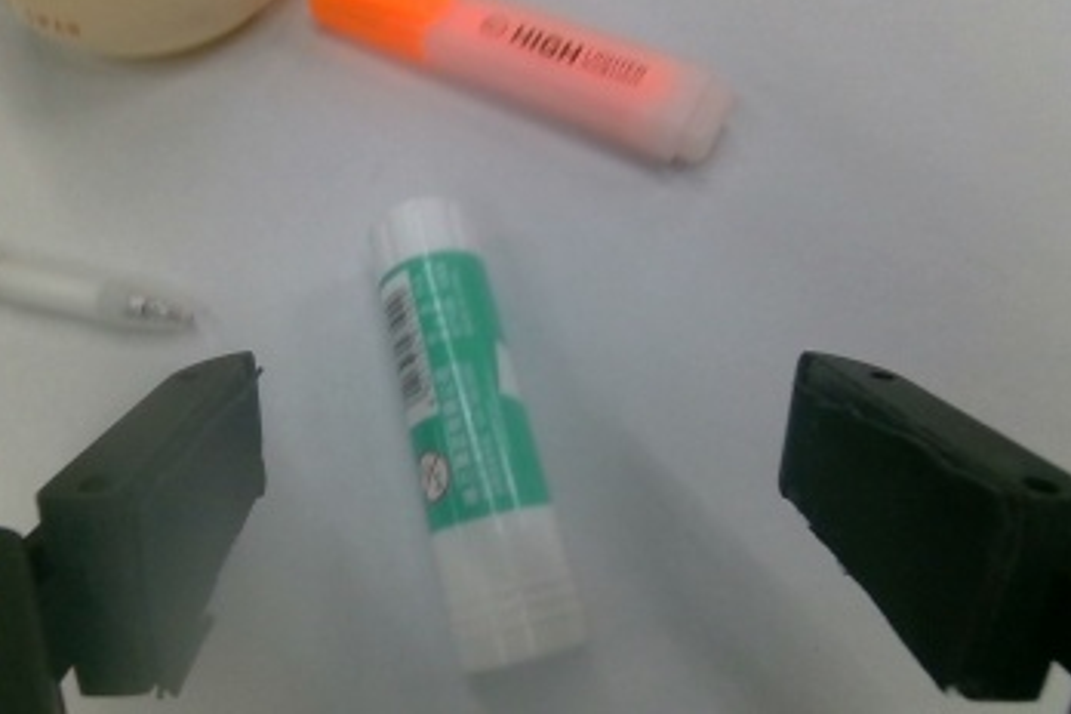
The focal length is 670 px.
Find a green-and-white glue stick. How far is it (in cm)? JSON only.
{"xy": [463, 438], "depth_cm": 13.0}
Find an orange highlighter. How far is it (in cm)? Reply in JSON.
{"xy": [524, 60], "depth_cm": 17.2}
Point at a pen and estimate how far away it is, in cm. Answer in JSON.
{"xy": [1, 278], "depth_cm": 17.5}
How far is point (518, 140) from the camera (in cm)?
18.0
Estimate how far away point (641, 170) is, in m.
0.173
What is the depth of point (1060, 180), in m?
0.161
